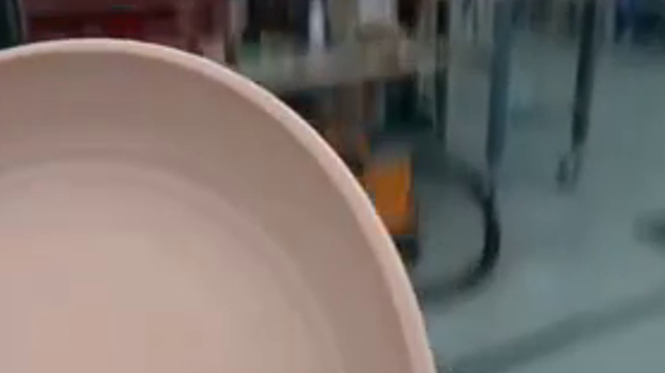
> Which would the camera see as farther away: pixel (541, 118) or pixel (65, 297)?
(1) pixel (541, 118) (2) pixel (65, 297)
(1)
> Tell me how far into the scene pixel (462, 237) sits, measured from the camera.
(1) 2.11 m (2) 1.47 m (3) 3.05 m
(3)
> Which has the larger distance to the camera, pixel (594, 51) or pixel (398, 187)?
(1) pixel (398, 187) (2) pixel (594, 51)
(2)
> Any idea how far pixel (462, 237) is from pixel (422, 104)?
(1) 0.24 m (2) 0.83 m (3) 0.37 m (4) 0.55 m
(2)
> What depth would a depth sensor at the camera report for pixel (635, 221)?
(1) 3.20 m (2) 1.47 m
(1)
> Measure how far pixel (65, 297) and pixel (398, 187) are from each other.
(1) 2.72 m (2) 4.44 m
(1)
> I'm checking: pixel (422, 104) further than 2 m from the camera?
(1) Yes (2) No
(1)
